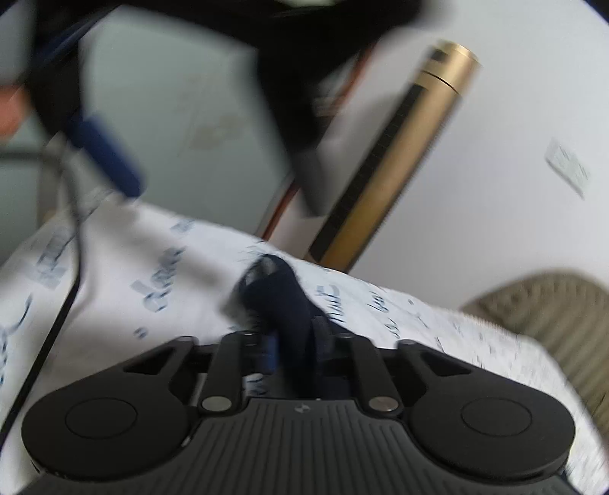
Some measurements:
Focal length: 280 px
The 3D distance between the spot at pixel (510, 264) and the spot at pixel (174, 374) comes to 93.1 cm.
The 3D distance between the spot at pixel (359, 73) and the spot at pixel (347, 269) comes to 66.2 cm.
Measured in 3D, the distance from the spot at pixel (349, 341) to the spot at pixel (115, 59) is 49.1 cm.
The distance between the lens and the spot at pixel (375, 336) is 26.2 cm.
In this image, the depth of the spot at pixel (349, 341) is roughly 9.5 cm.
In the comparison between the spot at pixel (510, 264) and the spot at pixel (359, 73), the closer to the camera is the spot at pixel (510, 264).
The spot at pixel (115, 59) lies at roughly 28.7 cm from the camera.
